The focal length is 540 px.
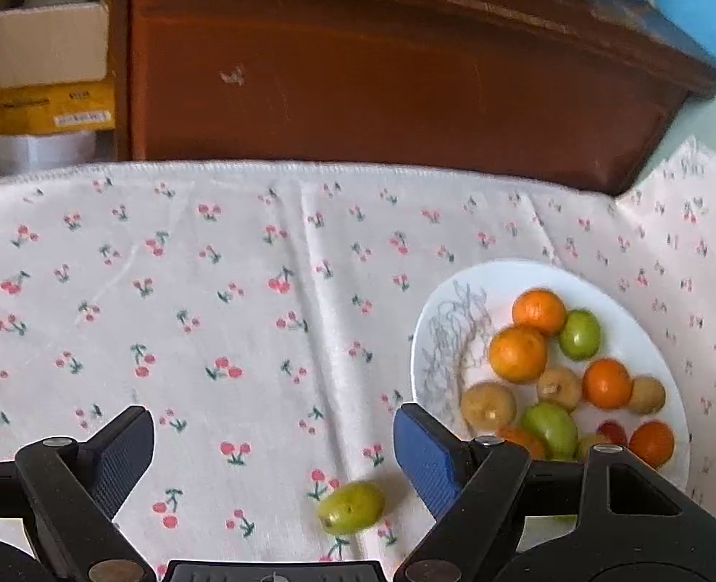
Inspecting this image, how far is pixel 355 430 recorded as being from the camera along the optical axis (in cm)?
26.6

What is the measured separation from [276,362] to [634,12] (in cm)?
39.2

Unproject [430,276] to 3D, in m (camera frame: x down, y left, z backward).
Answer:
(-0.009, -0.046, -0.346)

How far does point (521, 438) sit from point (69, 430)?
0.717 ft

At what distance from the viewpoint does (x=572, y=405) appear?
28.4cm

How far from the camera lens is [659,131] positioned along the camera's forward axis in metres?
0.43

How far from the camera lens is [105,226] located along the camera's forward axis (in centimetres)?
29.8

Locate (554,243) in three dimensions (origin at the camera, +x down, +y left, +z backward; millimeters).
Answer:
(-37, -155, -406)

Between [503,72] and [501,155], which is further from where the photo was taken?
[501,155]

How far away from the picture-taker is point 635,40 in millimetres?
323

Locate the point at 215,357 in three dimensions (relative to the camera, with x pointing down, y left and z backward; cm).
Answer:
(3.5, 7.3, -27.0)

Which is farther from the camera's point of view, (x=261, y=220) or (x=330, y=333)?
(x=261, y=220)

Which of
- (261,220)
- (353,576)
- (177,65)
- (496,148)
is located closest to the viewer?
(353,576)

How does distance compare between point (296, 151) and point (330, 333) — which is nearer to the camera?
point (330, 333)

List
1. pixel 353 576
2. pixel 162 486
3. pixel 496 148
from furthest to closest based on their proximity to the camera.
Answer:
1. pixel 496 148
2. pixel 162 486
3. pixel 353 576

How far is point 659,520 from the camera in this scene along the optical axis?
0.07m

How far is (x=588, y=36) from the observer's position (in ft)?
1.03

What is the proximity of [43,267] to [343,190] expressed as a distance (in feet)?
0.67

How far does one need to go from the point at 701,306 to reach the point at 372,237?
298 mm

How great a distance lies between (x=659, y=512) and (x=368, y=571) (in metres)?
0.05

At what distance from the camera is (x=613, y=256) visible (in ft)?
1.39

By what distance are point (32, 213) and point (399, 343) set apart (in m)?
0.24

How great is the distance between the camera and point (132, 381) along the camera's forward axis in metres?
0.25
